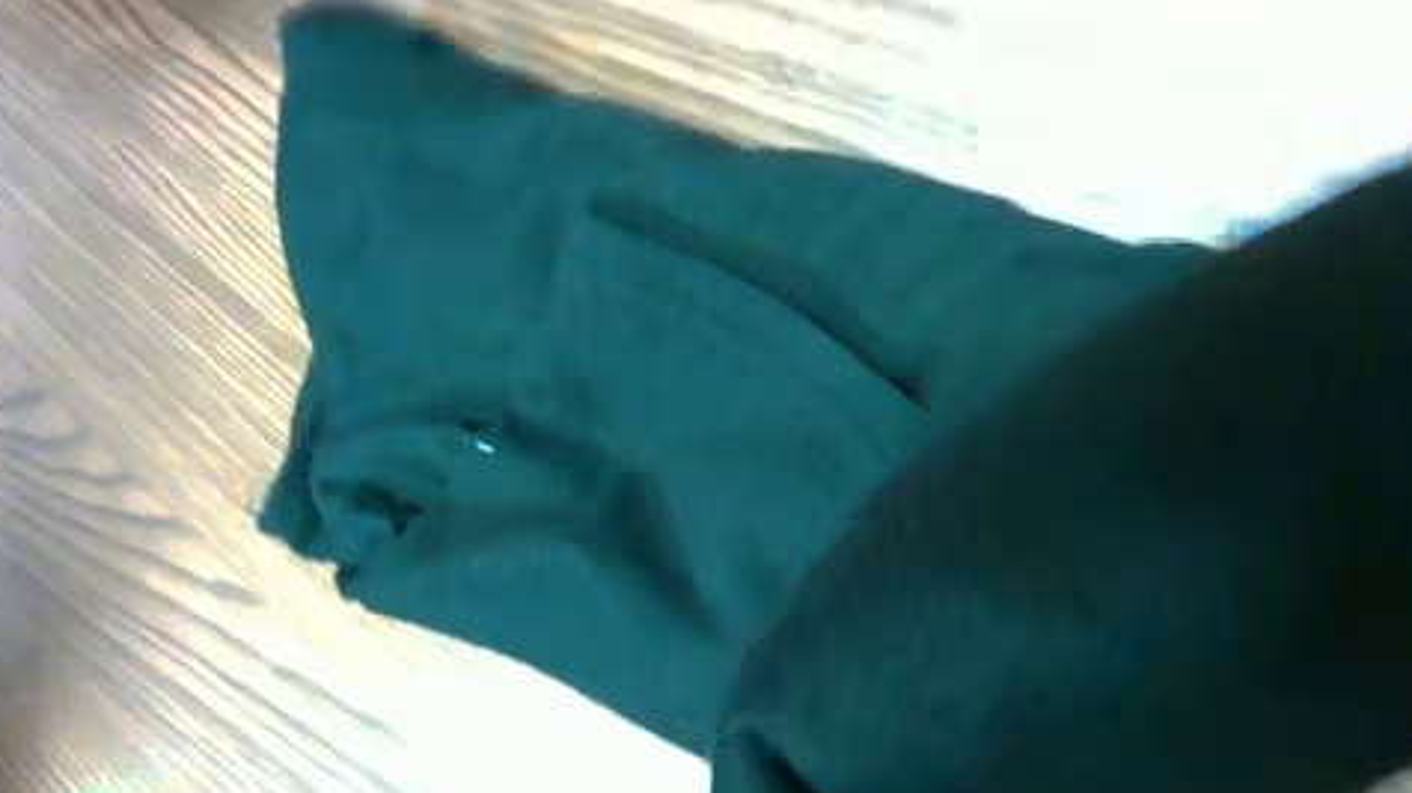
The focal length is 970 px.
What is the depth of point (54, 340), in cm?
37.9
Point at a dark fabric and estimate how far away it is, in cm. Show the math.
Location: (685, 313)
Edges: (588, 693), (744, 148)
Size in pixels = √((744 - 588)² + (693 - 148)²) = 567 px
Actual size ≈ 15.3 cm
Depth = focal length × actual size / size in pixels = 970 × 15.3 / 567 = 26.2 cm
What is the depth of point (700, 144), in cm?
25.0
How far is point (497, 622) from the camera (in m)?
0.281
